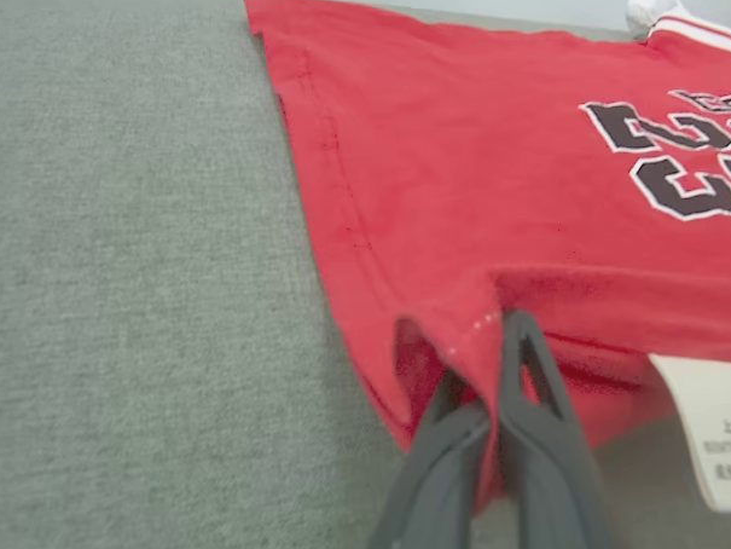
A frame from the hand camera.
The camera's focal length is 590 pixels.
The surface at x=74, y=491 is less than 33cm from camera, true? yes
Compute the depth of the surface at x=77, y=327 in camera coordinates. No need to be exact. Looks like 18cm.
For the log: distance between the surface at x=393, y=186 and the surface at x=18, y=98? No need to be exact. approx 15cm
